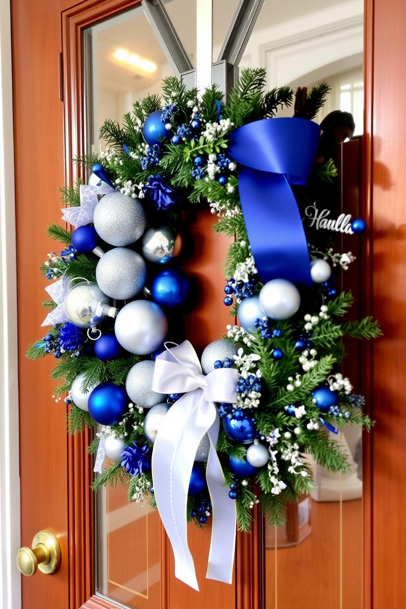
the silver glitter ornament ball at x=119, y=219 depth (centimetres): 83
the white satin ribbon bow at x=183, y=455 observed depth (centimetres): 78
the evergreen wreath/the blue glossy ornament ball at x=107, y=404 farther from lens: blue glossy ornament ball
